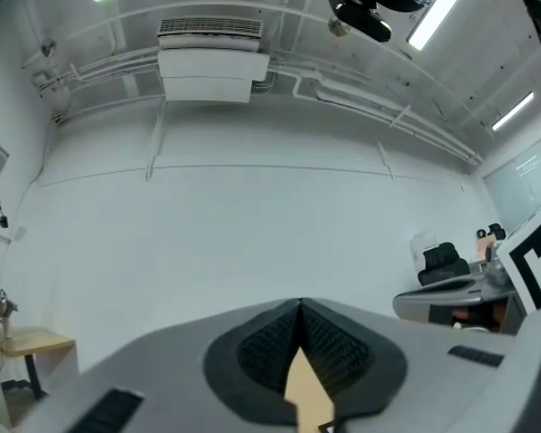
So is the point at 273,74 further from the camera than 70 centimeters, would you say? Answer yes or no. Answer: yes
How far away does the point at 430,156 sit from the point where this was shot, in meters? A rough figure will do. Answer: approx. 2.17 meters
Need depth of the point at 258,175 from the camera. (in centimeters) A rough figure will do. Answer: approx. 134 centimeters
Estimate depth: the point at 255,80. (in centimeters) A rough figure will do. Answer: approx. 131 centimeters
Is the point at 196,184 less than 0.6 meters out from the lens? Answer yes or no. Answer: no
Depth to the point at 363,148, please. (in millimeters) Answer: approx. 1756 millimeters
